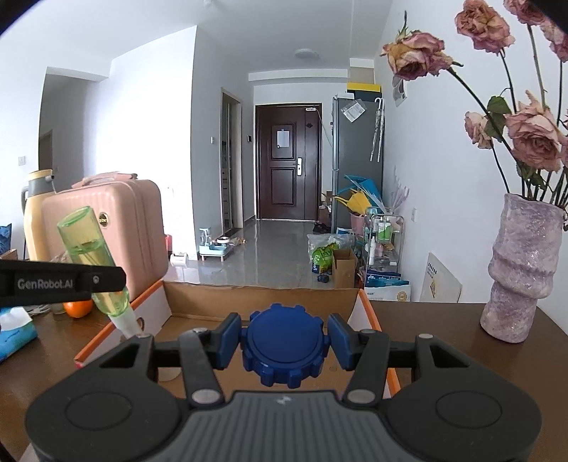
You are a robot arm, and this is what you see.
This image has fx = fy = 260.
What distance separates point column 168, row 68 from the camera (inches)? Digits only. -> 85.6
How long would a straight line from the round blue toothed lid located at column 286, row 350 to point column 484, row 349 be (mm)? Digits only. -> 401
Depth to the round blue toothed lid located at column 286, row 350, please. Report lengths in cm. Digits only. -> 11.2
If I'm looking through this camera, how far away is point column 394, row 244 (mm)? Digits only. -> 1816
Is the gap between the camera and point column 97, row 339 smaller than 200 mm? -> No.
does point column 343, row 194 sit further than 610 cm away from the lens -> No.
